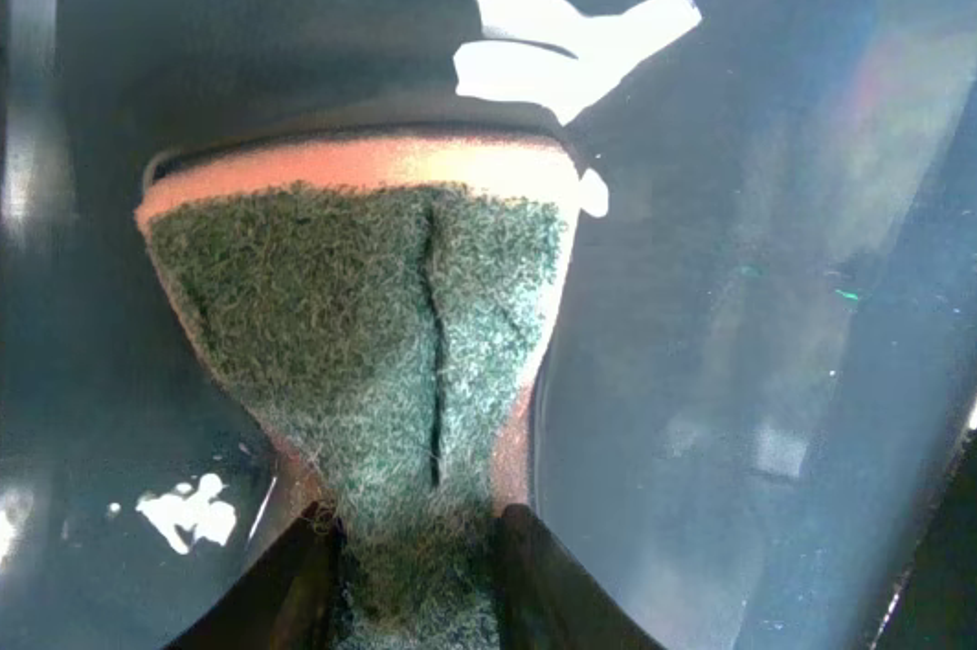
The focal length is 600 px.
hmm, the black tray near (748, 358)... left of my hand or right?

From what I can see, right.

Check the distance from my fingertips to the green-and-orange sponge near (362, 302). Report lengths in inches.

approx 1.7 in

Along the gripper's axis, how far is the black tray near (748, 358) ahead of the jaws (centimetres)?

Looks like 2.0 cm.

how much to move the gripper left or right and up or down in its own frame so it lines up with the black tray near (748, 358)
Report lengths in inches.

It's 2.3 in right and 0.8 in up.

